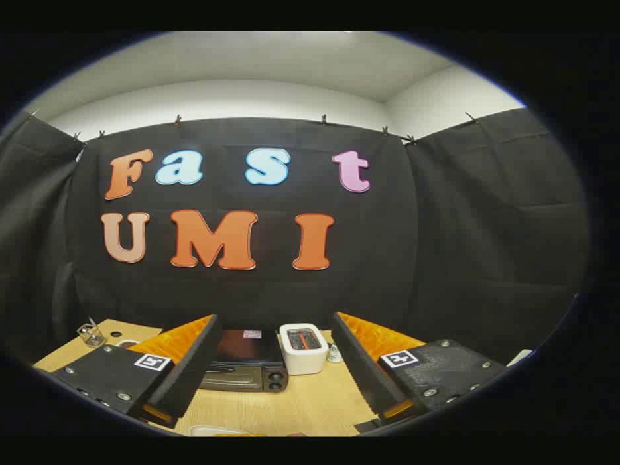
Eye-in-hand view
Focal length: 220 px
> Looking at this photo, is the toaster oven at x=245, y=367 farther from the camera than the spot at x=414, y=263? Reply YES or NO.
NO
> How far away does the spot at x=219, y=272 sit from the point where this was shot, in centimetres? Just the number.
88.8
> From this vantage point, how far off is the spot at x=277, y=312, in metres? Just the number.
0.929
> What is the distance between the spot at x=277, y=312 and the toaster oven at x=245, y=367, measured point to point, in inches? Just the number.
18.7
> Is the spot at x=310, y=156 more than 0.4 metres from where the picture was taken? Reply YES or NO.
YES
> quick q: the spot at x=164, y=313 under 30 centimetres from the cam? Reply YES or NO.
NO
